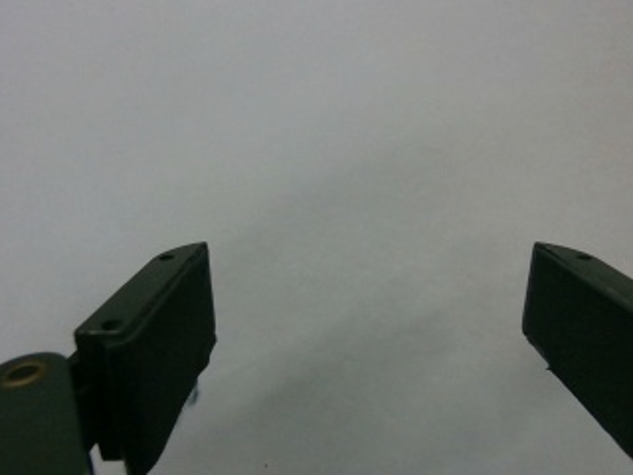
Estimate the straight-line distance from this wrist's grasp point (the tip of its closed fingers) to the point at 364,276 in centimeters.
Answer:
2.9

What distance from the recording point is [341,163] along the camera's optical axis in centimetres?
16.5

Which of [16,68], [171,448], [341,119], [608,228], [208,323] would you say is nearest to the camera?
[208,323]

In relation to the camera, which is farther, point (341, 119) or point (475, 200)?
point (341, 119)

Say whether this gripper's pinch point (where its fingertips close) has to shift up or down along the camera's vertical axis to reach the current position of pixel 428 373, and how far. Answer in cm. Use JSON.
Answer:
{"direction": "down", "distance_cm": 3.3}

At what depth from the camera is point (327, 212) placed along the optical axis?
15.4 centimetres

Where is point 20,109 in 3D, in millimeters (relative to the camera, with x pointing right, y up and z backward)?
(-134, 58, -198)

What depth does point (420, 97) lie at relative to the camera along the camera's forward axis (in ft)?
0.585

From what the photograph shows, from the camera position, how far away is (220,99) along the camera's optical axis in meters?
0.189

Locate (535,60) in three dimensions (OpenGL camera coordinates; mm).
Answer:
(97, 78, -184)

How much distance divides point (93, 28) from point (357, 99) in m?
0.148

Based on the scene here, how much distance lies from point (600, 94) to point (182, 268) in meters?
0.181

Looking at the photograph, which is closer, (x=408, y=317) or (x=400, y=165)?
(x=408, y=317)

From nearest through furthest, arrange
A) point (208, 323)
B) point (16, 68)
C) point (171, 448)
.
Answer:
point (208, 323), point (171, 448), point (16, 68)

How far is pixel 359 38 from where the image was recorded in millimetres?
202

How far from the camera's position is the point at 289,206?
0.157m

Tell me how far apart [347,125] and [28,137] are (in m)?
0.138

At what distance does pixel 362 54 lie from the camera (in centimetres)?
19.5

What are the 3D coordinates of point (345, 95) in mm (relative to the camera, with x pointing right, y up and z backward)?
(12, 61, -183)

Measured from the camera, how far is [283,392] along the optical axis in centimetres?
12.5

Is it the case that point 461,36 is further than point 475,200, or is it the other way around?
point 461,36

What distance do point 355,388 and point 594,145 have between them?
0.129m

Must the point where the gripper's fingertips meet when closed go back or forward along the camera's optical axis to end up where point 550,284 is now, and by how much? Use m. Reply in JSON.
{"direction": "back", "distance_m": 0.024}

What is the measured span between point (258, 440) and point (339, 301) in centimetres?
4.6

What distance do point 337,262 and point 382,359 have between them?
0.035 m

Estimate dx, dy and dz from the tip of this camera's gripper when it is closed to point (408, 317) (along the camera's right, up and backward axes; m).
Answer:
(0.013, -0.018, -0.020)

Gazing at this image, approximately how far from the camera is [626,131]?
0.527 ft
